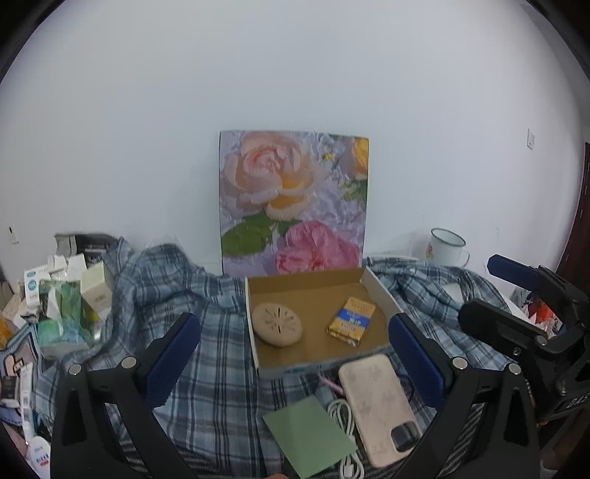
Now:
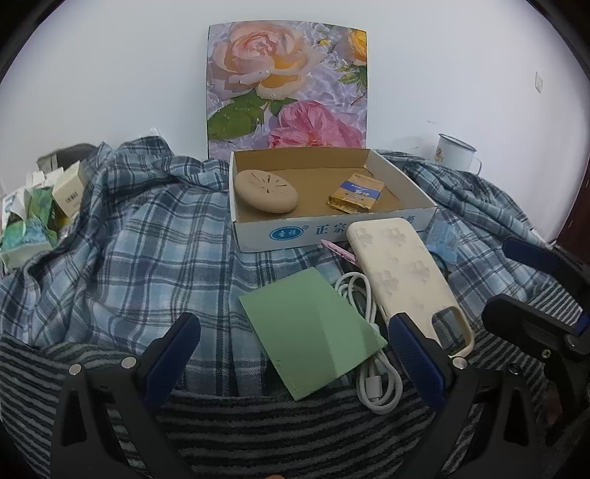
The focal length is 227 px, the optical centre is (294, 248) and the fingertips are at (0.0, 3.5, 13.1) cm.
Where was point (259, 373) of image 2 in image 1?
[280, 465]
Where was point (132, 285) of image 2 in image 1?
[177, 398]
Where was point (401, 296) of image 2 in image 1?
[371, 418]
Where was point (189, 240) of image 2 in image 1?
[217, 363]
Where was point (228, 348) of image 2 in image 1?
[258, 448]
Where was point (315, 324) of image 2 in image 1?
[313, 436]
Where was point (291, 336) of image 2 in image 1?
[298, 443]
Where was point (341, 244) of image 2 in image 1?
[333, 377]
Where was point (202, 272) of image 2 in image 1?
[233, 394]
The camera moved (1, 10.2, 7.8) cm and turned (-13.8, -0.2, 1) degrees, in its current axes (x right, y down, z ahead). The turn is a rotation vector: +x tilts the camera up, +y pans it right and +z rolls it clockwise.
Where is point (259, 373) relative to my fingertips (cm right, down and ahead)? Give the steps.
In image 1: (280, 465)
Lens distortion: too large to triangulate
Depth by eye ≈ 12.1 cm
Right of the camera ≈ -2.1 cm
Down from the camera ≈ 7.5 cm
Offset = (right, down, depth) - fingertips = (-2.1, 7.5, 12.1) - (0.0, 3.5, 13.1) = (-2.1, 4.0, -1.0) cm
Would the fingertips close on that exact spot? no
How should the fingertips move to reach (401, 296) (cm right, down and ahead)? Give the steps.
In image 1: (371, 418)
Lens distortion: too large to triangulate
Depth by eye ≈ 15.1 cm
Right of the camera ≈ 7.9 cm
Down from the camera ≈ 3.5 cm
Offset = (right, down, depth) - fingertips = (7.9, 3.5, 15.1) - (0.0, 3.5, 13.1) = (7.9, 0.0, 2.0) cm
Would the fingertips close on that exact spot? no
